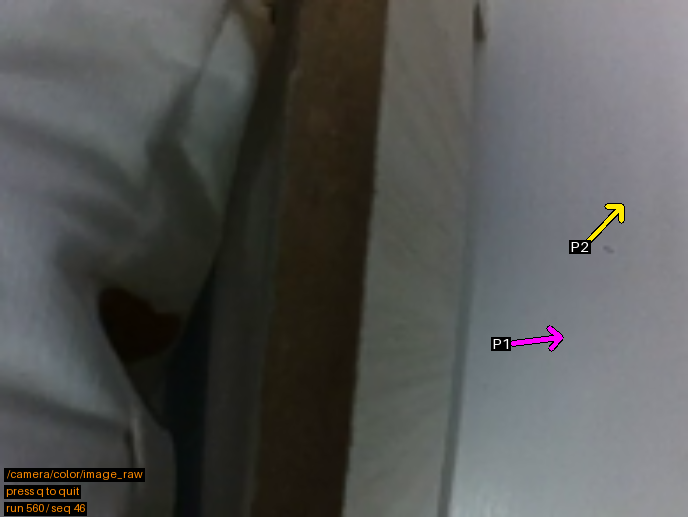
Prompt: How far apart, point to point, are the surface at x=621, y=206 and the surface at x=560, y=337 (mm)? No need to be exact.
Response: 52 mm

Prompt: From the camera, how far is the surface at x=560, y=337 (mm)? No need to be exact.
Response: 207 mm

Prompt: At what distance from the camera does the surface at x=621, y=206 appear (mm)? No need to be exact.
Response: 207 mm

